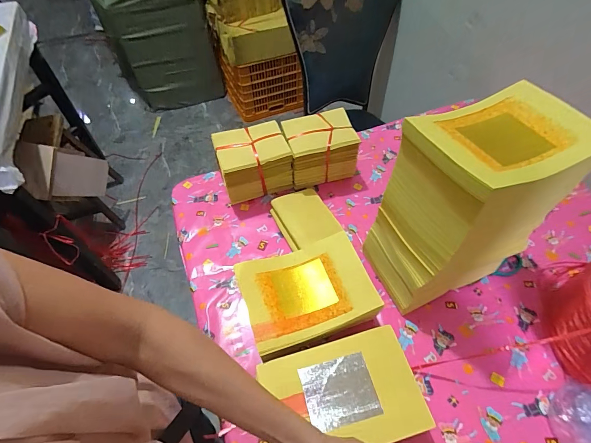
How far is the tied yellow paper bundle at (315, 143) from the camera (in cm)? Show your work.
Opposite edges: (292, 155), (360, 139)
Physical size ≈ 17.6 cm
Size in the image = √((360 - 292)² + (155 - 139)²) = 70 px
Focal length ≈ 320 px
Distance from the camera = focal length · physical size / size in the image = 320 · 17.6 / 70 = 80.5 cm
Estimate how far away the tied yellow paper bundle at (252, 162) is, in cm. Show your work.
Opposite edges: (219, 169), (291, 150)
Physical size ≈ 18.1 cm
Size in the image = √((291 - 219)² + (169 - 150)²) = 74 px
Distance from the camera = focal length · physical size / size in the image = 320 · 18.1 / 74 = 78.3 cm
